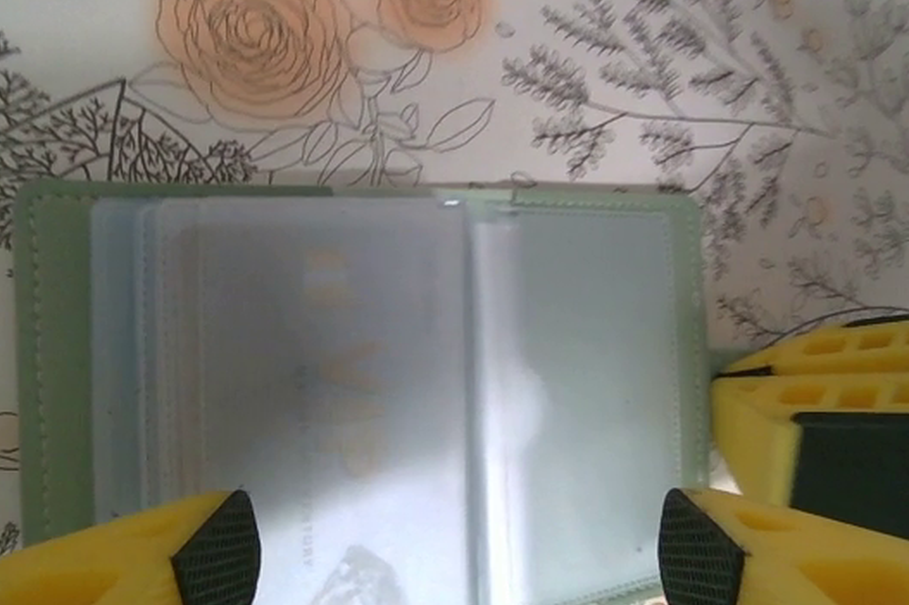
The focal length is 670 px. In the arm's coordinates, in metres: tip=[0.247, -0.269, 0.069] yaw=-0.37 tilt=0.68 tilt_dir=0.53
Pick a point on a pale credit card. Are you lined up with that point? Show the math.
Pale credit card: pixel (340, 378)
Going straight down, the gripper lands at: (340, 452)
Error right in the image ~ 0.000 m
Error up in the image ~ 0.016 m
Image right, in the arm's axes = (cos(yaw), sin(yaw)) = (cos(-0.37), sin(-0.37)) = (0.932, -0.362)
Image up, in the arm's axes = (-sin(yaw), cos(yaw)) = (0.362, 0.932)
Move = error right * image right + error up * image up = 0.000 * (0.932, -0.362) + 0.016 * (0.362, 0.932) = (0.006, 0.015) m
New position = tip + move = (0.247, -0.269) + (0.006, 0.015) = (0.253, -0.254) m
Distance to move = sqrt(0.006**2 + 0.015**2) = 0.016 m
Lined up (within 0.02 m)? 0.016 < 0.02, so yes
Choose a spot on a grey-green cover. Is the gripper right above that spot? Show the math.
Grey-green cover: pixel (57, 359)
Going straight down, the gripper lands at: (340, 452)
Error right in the image ~ -0.054 m
Error up in the image ~ 0.022 m
Image right, in the arm's axes = (cos(yaw), sin(yaw)) = (cos(-0.37), sin(-0.37)) = (0.932, -0.362)
Image up, in the arm's axes = (-sin(yaw), cos(yaw)) = (0.362, 0.932)
Move = error right * image right + error up * image up = -0.054 * (0.932, -0.362) + 0.022 * (0.362, 0.932) = (-0.042, 0.040) m
New position = tip + move = (0.247, -0.269) + (-0.042, 0.040) = (0.205, -0.229) m
Distance to move = sqrt((-0.042)**2 + 0.040**2) = 0.058 m
Lined up (within 0.02 m)? 0.058 >= 0.02, so no
